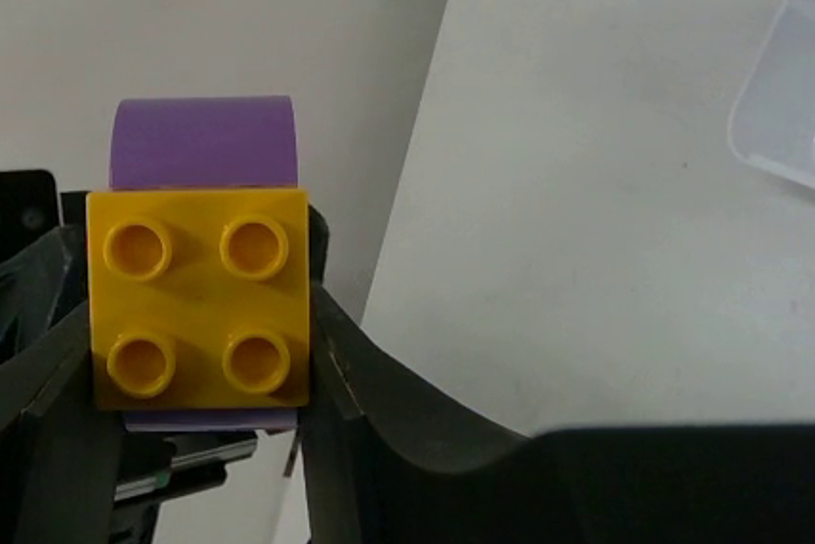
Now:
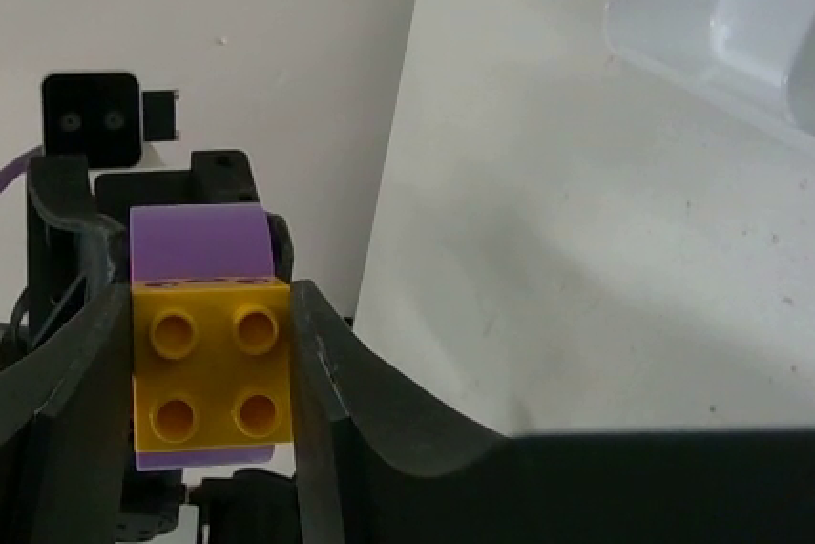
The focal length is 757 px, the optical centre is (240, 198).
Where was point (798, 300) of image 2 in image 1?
out of view
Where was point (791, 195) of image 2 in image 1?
out of view
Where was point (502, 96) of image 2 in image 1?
[541, 189]
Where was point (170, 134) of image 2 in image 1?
moved
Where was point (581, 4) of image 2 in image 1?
[641, 111]
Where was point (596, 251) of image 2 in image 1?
[672, 341]
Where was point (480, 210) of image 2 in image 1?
[514, 297]
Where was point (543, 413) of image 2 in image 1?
hidden
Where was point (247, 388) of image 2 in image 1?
moved
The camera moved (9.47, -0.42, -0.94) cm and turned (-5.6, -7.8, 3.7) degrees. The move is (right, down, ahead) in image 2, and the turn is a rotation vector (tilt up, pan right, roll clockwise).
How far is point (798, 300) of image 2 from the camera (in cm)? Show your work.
In image 1: out of view, so can't triangulate
Depth by eye ≈ 22.6 cm
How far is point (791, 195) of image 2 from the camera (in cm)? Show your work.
In image 1: out of view, so can't triangulate
Depth by eye ≈ 23.3 cm
